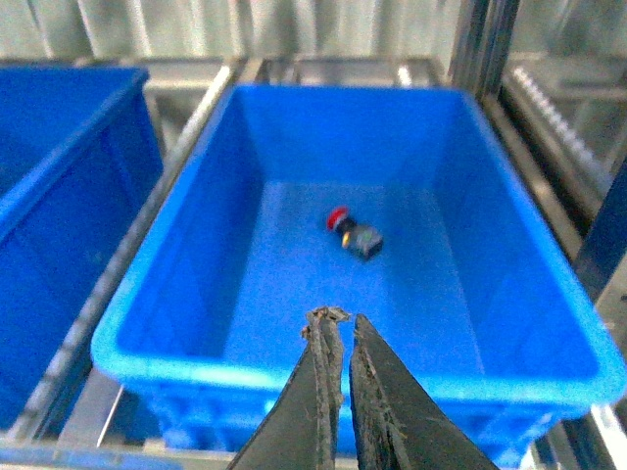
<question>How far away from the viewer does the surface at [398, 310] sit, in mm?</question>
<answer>490 mm, roughly.</answer>
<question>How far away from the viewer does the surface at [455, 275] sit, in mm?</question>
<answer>529 mm, roughly.</answer>
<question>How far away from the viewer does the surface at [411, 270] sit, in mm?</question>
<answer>538 mm, roughly.</answer>
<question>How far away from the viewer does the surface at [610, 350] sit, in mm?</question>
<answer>258 mm, roughly.</answer>
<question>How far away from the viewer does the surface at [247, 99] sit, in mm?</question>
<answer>606 mm, roughly.</answer>
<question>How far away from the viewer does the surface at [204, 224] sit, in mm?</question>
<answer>445 mm, roughly.</answer>
